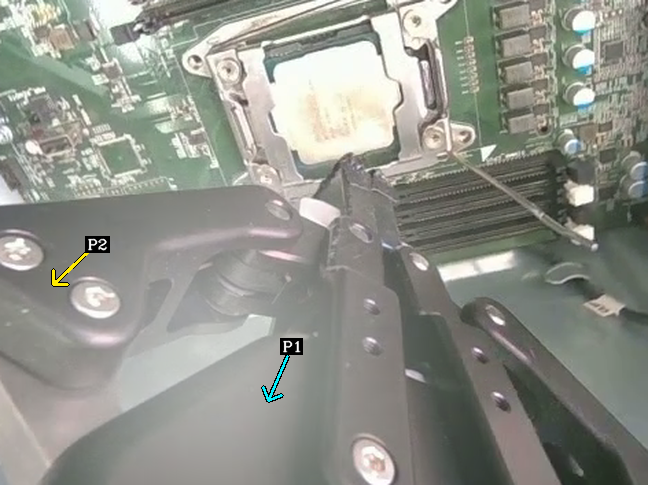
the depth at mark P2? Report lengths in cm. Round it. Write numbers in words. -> seven centimetres
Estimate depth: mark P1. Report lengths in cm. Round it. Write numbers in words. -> seven centimetres
